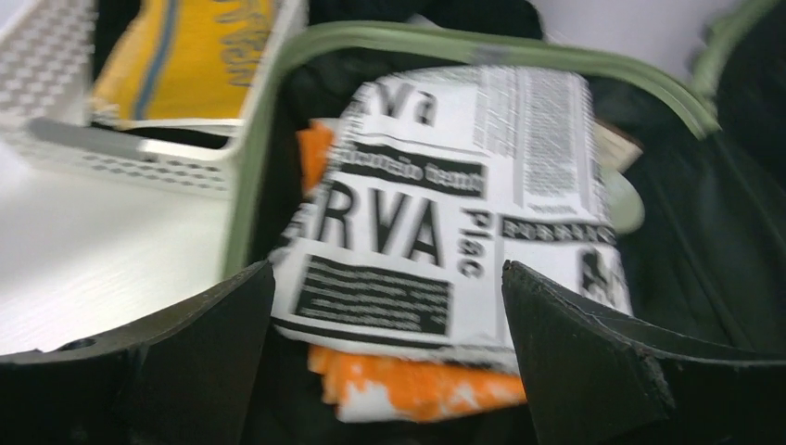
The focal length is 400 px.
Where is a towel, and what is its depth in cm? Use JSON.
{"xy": [172, 82], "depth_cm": 35.2}
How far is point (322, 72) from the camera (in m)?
0.35
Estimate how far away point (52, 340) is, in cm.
29.2
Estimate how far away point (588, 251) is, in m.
0.28
